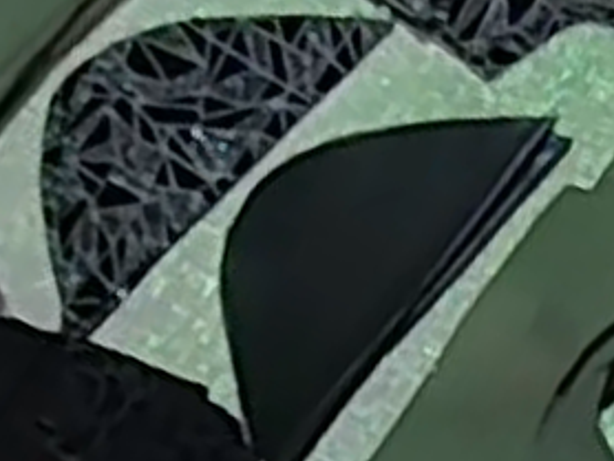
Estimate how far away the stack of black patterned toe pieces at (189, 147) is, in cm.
56.4
